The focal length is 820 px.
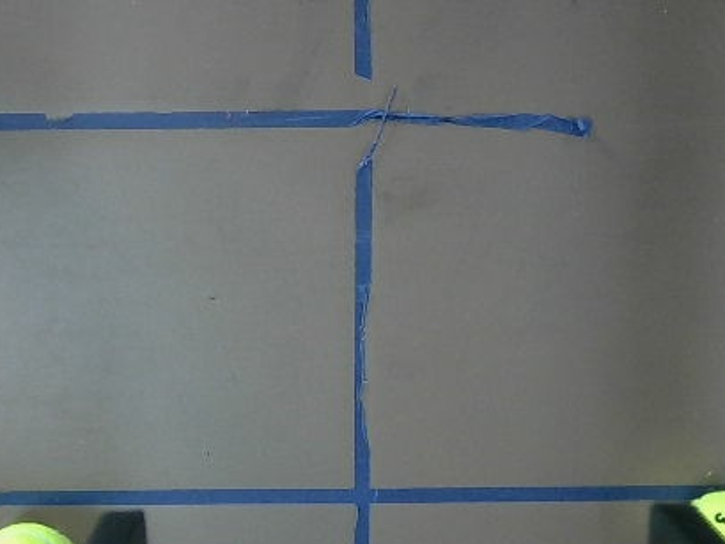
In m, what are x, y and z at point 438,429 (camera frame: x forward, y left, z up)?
(0.534, -0.048, -0.100)

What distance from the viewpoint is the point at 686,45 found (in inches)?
19.29

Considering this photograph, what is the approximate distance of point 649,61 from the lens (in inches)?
19.33

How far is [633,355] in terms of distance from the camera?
1.735ft

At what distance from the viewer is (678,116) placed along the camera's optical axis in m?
0.50

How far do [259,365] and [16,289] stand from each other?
6.20 inches

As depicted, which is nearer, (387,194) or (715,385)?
(387,194)

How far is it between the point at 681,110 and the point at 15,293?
1.382 ft

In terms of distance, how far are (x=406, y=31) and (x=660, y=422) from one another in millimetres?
295

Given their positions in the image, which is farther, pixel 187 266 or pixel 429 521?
pixel 429 521

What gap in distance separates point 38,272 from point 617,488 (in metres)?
0.39

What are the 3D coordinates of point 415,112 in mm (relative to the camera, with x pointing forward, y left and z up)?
(491, -32, 96)

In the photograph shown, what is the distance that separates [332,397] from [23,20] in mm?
295

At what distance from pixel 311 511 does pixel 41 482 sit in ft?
0.57

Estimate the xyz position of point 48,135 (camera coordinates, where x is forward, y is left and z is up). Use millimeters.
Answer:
(485, 188, 82)

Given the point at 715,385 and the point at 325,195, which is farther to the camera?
the point at 715,385

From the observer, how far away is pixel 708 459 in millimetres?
546

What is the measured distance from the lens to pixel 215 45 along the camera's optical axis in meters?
0.48

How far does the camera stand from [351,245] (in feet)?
1.66

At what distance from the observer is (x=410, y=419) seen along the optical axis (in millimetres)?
532

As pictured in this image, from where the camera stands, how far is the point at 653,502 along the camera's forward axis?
1.807ft
